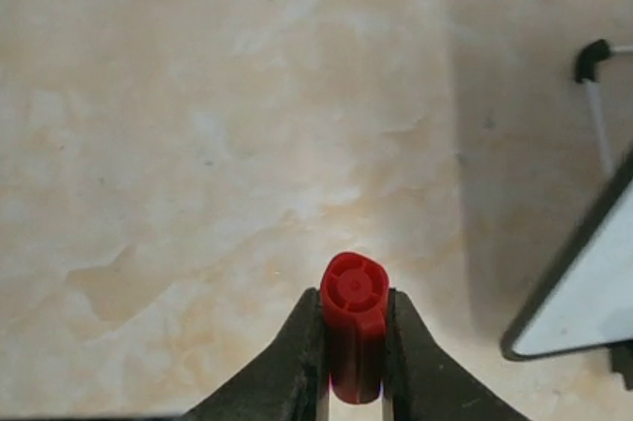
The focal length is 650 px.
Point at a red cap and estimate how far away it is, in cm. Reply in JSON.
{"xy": [354, 289], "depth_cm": 12.1}
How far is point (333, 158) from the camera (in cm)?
30.0
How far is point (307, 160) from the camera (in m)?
0.297
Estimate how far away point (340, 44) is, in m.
0.303
